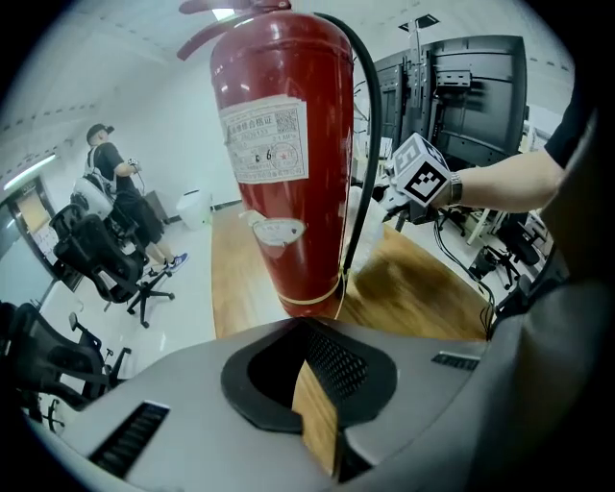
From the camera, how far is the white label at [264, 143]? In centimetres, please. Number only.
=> 8.6
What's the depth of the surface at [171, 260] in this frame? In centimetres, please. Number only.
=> 151.2
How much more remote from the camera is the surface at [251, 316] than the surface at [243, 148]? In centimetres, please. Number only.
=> 19.0
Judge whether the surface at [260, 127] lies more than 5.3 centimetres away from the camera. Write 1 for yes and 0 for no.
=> 1
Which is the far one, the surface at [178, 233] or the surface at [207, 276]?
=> surface at [178, 233]
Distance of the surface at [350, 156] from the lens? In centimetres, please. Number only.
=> 11.7
